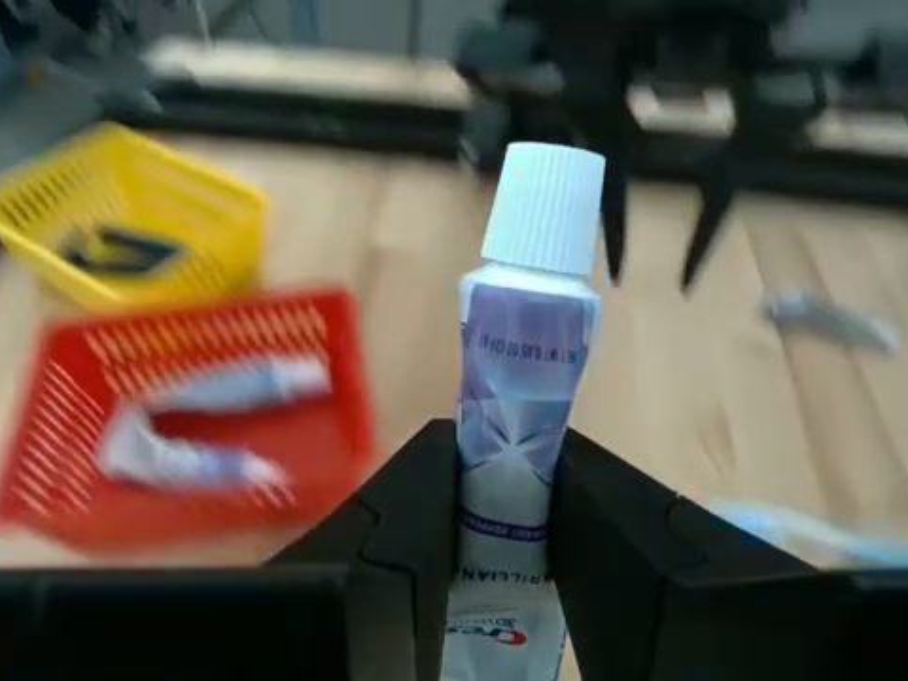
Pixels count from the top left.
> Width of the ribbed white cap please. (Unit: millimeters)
About 15 mm.
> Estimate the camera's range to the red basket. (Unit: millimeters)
About 322 mm.
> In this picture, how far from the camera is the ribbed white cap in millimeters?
About 85 mm.
